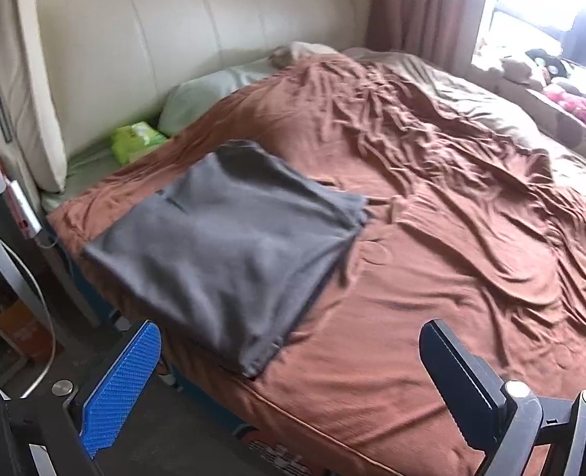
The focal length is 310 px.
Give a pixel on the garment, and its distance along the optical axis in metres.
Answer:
(229, 244), 0.367 metres

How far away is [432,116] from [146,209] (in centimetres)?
87.7

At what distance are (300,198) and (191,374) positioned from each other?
0.286m

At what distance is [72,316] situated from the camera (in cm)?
72.7

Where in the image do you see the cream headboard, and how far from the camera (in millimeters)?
(184,21), 585 millimeters

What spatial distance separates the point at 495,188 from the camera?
0.661 meters

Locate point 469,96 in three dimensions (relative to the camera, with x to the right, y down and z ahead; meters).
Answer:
(0.707, -0.559, 1.007)

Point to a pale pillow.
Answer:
[204, 102]

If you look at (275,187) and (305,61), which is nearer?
(275,187)

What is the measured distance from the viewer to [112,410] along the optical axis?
0.074m

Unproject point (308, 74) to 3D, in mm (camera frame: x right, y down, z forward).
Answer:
(41, -401, 692)

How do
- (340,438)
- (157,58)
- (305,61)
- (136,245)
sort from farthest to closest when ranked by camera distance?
(305,61)
(157,58)
(136,245)
(340,438)

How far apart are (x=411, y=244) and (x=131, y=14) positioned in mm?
721

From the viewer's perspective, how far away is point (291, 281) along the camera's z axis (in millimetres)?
332

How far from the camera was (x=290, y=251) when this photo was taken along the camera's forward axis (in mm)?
370

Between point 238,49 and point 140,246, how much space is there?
2.268 ft

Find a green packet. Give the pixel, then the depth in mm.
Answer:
(138,140), 535 mm

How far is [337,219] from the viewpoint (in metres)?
0.434

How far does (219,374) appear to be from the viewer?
29.5 cm

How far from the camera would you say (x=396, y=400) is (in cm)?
29.1
